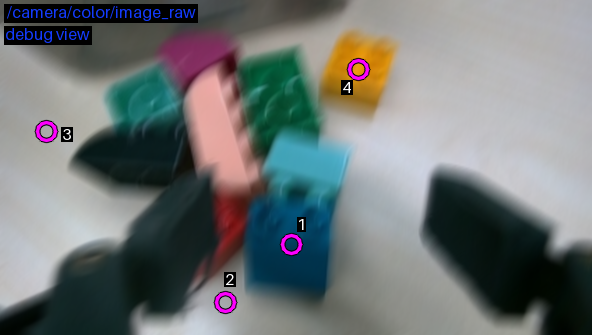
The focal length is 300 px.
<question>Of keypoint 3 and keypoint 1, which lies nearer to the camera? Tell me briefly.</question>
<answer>Closer: keypoint 1</answer>
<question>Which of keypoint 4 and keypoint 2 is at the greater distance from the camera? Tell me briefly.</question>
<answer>Keypoint 4 is further.</answer>
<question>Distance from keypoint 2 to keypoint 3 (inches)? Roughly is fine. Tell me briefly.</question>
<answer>Estimated: 6 inches.</answer>
